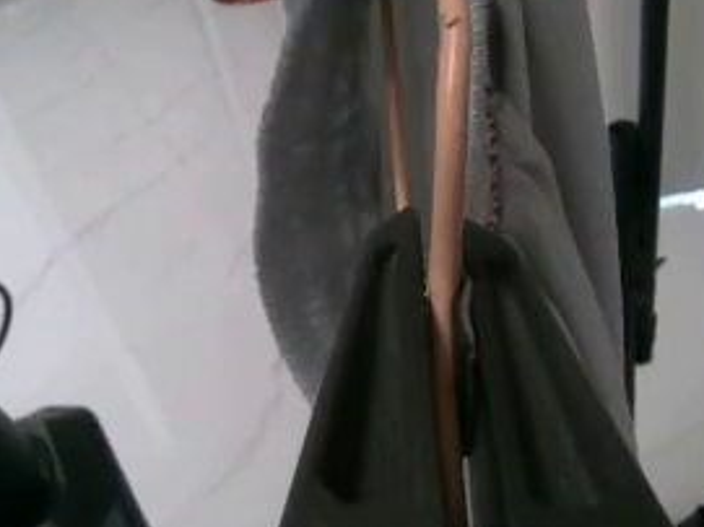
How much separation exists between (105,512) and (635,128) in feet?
1.677

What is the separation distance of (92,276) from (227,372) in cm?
49.9

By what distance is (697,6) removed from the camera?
147.1 centimetres

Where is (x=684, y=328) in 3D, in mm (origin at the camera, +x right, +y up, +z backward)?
(591, -114, -1481)

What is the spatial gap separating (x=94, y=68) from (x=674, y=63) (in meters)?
1.897

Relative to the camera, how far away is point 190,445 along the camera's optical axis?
1491mm

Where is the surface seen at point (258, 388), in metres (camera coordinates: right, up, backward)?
(-0.171, -0.228, -1.560)

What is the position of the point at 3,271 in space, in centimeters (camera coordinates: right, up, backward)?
(-82.3, -1.7, -199.9)

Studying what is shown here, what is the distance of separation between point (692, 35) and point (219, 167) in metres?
1.156

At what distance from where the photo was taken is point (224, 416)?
152.8cm

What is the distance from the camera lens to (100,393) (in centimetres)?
162.9

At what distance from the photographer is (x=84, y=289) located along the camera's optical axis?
188.5cm

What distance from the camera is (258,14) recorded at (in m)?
2.814

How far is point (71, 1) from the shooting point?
3.273 meters

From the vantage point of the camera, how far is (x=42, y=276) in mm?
1951

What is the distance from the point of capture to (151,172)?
7.184 feet

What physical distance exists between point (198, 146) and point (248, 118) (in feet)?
0.522
